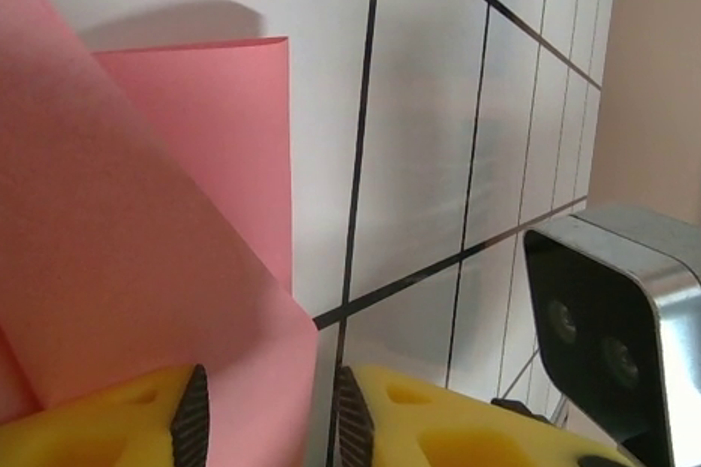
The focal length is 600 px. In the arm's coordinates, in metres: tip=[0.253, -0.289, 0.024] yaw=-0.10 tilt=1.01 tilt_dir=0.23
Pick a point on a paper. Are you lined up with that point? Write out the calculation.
Paper: pixel (111, 272)
Where the gripper would land, going straight down: (221, 372)
Offset right in the picture ~ -0.020 m
Offset up in the picture ~ 0.023 m
Picture right, in the arm's axes = (cos(yaw), sin(yaw)) = (cos(-0.10), sin(-0.10)) = (0.995, -0.100)
Picture up, in the arm's axes = (-sin(yaw), cos(yaw)) = (0.100, 0.995)
Move = offset right * picture right + offset up * picture up = -0.020 * (0.995, -0.100) + 0.023 * (0.100, 0.995) = (-0.018, 0.025) m
Goal = tip + move = (0.253, -0.289) + (-0.018, 0.025) = (0.235, -0.264) m
Length of the move = sqrt((-0.018)**2 + 0.025**2) = 0.031 m
Lined up (within 0.02 m)? 0.031 >= 0.02, so no
